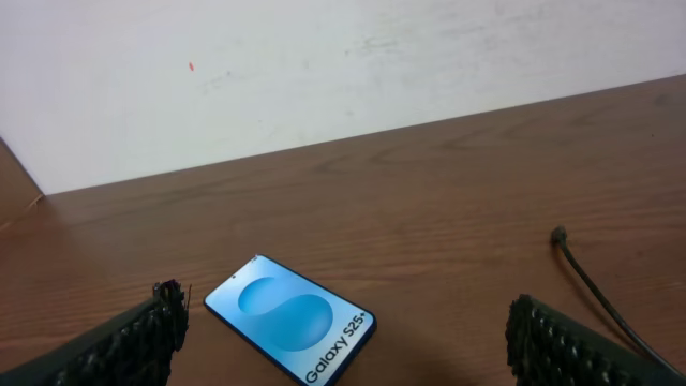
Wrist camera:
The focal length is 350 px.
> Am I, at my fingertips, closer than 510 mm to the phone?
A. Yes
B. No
A
